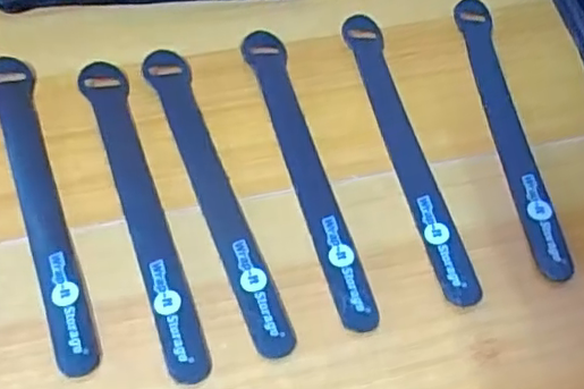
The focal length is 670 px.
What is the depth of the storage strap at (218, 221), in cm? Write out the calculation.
Endpoints: (158, 50), (282, 357)
True span ≈ 17.8 cm
Apparent span = sqrt((282 - 158)^2 + (357 - 50)^2) = 331 px
Distance from the camera = focal length * true span / apparent span = 670 * 17.8 / 331 = 36.0 cm
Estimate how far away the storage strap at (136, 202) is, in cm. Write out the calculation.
Endpoints: (95, 61), (197, 383)
True span ≈ 17.8 cm
Apparent span = sqrt((197 - 95)^2 + (383 - 61)^2) = 338 px
Distance from the camera = focal length * true span / apparent span = 670 * 17.8 / 338 = 35.3 cm
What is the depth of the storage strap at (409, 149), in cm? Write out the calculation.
Endpoints: (354, 16), (468, 306)
True span ≈ 17.8 cm
Apparent span = sqrt((468 - 354)^2 + (306 - 16)^2) = 312 px
Distance from the camera = focal length * true span / apparent span = 670 * 17.8 / 312 = 38.2 cm
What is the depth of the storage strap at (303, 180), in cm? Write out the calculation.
Endpoints: (256, 32), (366, 332)
True span ≈ 17.7 cm
Apparent span = sqrt((366 - 256)^2 + (332 - 32)^2) = 320 px
Distance from the camera = focal length * true span / apparent span = 670 * 17.7 / 320 = 37.1 cm
